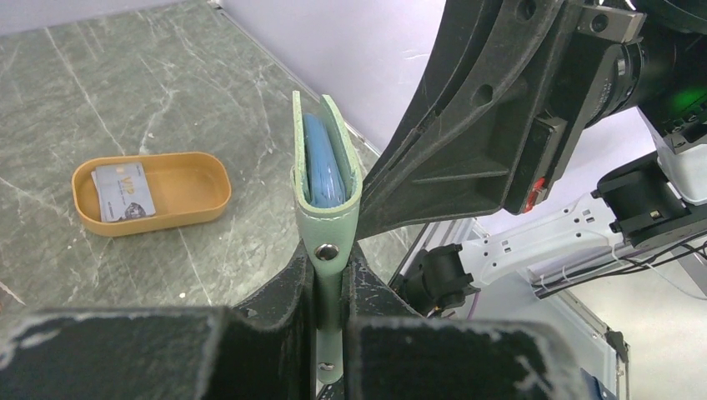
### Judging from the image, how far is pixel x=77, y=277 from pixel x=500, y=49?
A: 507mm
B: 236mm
A

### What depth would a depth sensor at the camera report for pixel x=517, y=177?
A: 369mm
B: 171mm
B

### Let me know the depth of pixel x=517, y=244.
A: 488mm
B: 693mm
A

